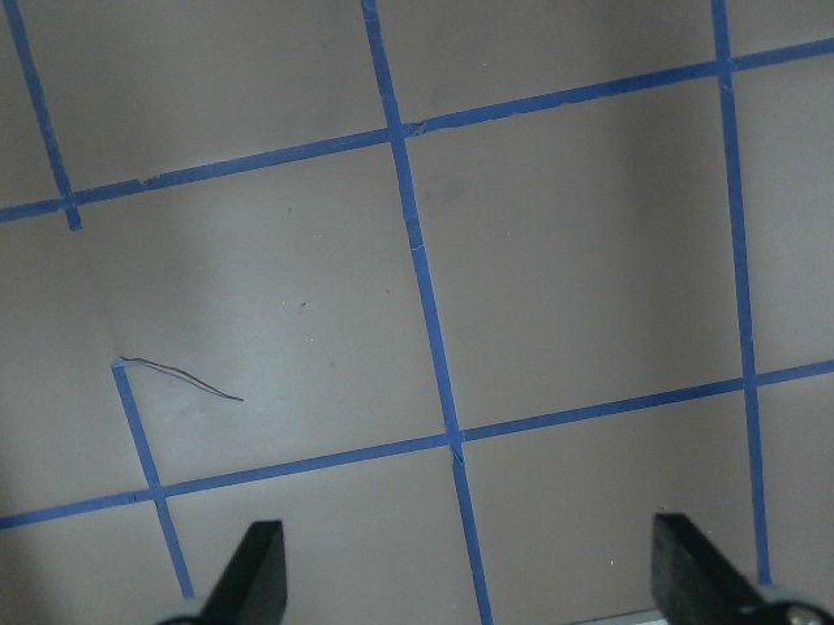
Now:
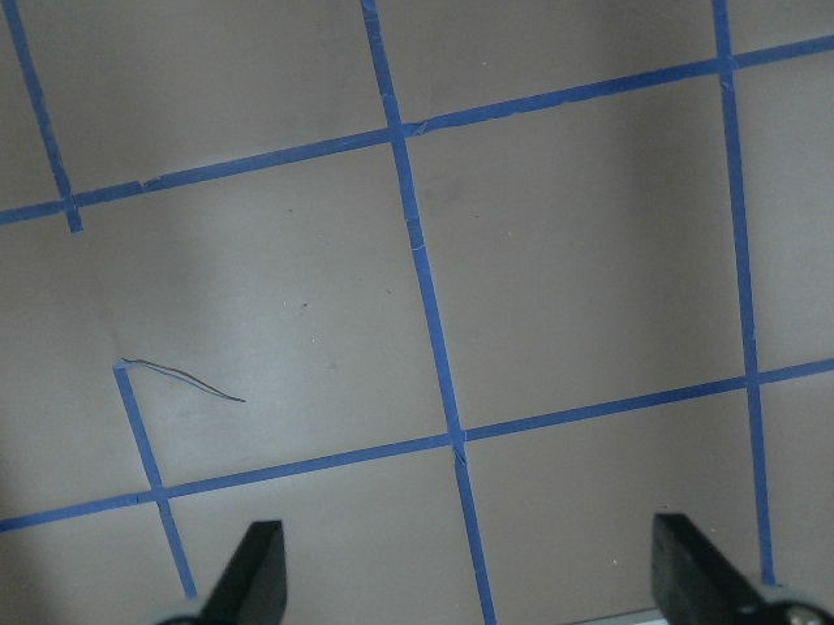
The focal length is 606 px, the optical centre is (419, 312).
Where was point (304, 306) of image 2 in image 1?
[303, 306]
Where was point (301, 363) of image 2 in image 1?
[300, 363]
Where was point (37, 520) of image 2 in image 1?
[35, 518]
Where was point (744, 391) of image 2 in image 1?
[742, 392]
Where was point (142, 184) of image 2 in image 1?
[142, 182]
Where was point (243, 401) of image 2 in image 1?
[241, 400]
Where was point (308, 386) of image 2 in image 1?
[306, 385]
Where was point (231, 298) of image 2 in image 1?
[230, 297]
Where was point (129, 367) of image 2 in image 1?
[128, 366]
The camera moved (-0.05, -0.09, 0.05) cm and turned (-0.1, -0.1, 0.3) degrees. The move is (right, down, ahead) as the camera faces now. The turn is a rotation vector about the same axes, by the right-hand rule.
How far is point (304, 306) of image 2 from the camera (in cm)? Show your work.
Same point in image 1: (303, 306)
Lens distortion: small
With the camera's turn undone = (303, 306) rotated by (0.1, 0.1, -0.3) degrees = (304, 306)
Shift in x = 304 - 304 = 0 px, too small to triangulate
Estimated depth ≈ 46.3 cm
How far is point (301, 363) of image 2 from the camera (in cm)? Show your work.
Same point in image 1: (300, 363)
Lens distortion: small
With the camera's turn undone = (300, 363) rotated by (0.1, 0.1, -0.3) degrees = (301, 363)
Shift in x = 301 - 301 = 0 px, too small to triangulate
Estimated depth ≈ 47.3 cm
